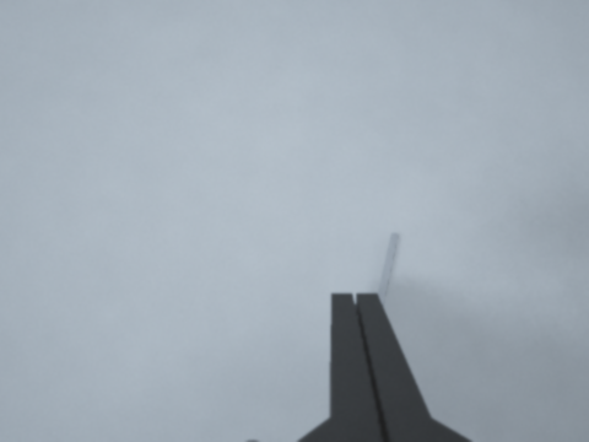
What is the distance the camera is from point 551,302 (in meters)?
0.147

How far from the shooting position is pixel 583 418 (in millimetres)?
129

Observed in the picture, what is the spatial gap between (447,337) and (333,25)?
16.1 cm

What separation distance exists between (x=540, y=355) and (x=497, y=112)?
120 mm

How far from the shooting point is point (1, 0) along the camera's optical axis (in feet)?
0.534

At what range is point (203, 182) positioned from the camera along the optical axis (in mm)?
142

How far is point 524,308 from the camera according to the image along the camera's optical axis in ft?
0.472

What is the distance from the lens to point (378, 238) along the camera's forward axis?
146 millimetres

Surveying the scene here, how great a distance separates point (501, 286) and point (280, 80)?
128mm

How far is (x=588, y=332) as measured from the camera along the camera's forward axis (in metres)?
0.145

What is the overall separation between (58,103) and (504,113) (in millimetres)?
204

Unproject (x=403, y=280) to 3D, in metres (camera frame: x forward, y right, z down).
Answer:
(0.140, 0.041, 0.022)

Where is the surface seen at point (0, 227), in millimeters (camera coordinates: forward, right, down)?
(122, -93, 2)

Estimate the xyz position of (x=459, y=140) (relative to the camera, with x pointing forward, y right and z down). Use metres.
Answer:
(0.177, 0.079, -0.038)

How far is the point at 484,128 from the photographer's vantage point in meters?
0.184

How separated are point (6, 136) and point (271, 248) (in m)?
0.101

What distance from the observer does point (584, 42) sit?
0.237 metres
